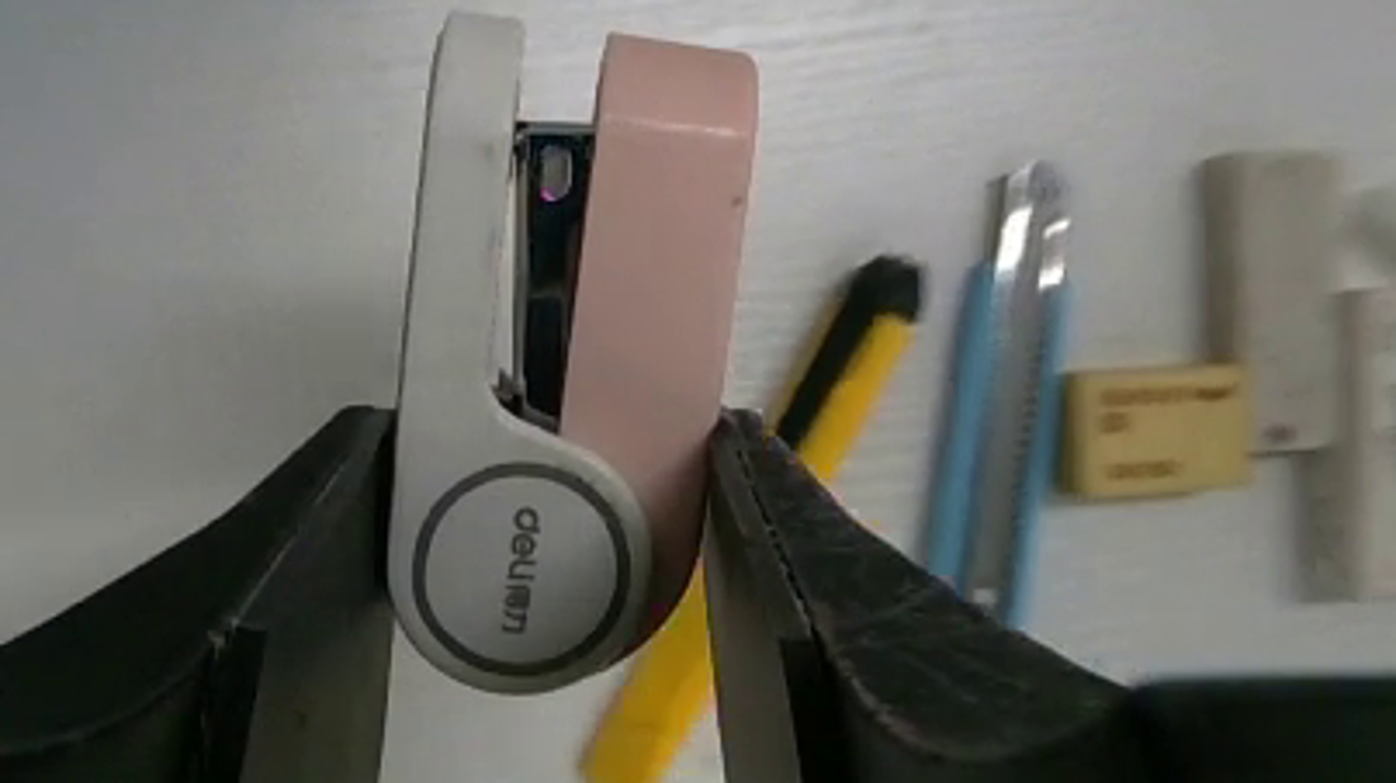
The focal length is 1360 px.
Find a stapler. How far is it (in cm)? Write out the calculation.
Pixel: (576, 251)
Opposite edges: (402, 342), (721, 382)
Span in the image = √((721 − 402)² + (382 − 342)²) = 321 px
True span ≈ 3.1 cm
Depth = focal length × true span / span in the image = 1360 × 3.1 / 321 = 13.1 cm
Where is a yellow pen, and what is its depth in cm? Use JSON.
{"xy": [846, 372], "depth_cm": 22.7}
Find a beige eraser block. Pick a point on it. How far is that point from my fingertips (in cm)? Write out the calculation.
Where the fingertips would meet: at (552, 438), depth ≈ 14.9 cm
Beige eraser block: at (1144, 427), depth ≈ 23.4 cm
Forward = object depth − fingertip depth = 23.4 − 14.9 = 8.5 cm
Right of the fingertips ≈ 9.9 cm
Down from the fingertips ≈ 0.8 cm
Straight-line distance = √(forward² + right² + down²) = √(8.5² + 9.9² + 0.8²) = 13.1 cm
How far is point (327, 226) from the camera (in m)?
0.224
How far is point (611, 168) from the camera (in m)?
0.130
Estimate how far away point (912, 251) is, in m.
0.241
